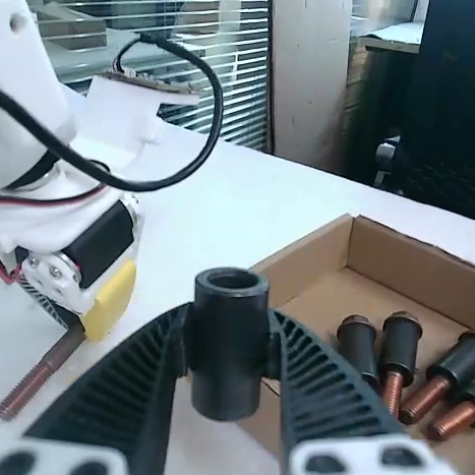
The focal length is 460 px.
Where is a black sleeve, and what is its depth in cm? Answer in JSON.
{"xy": [228, 341], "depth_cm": 11.8}
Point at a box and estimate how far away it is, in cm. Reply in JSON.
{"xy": [436, 294], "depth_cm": 28.0}
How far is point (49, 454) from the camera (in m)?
0.074
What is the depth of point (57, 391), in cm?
21.9
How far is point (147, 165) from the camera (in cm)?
42.7
